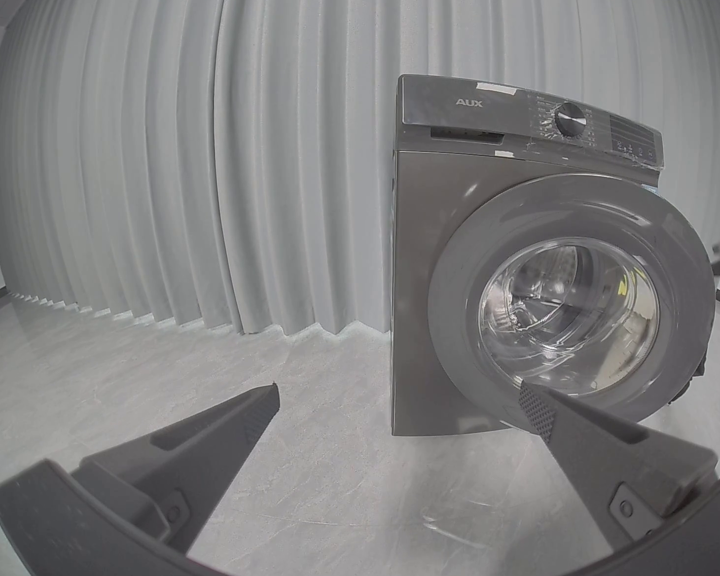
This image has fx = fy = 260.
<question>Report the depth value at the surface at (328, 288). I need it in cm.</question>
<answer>It's 107.9 centimeters away.</answer>
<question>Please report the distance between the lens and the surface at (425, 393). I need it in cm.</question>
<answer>Depth: 58.2 centimeters.</answer>
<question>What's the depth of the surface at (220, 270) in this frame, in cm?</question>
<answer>Around 101.8 centimeters.</answer>
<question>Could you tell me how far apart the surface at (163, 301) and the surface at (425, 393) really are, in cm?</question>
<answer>That's roughly 134.3 centimeters.</answer>
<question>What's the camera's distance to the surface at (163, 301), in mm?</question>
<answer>1193 millimeters, roughly.</answer>
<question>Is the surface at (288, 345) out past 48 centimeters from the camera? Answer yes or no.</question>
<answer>Yes</answer>
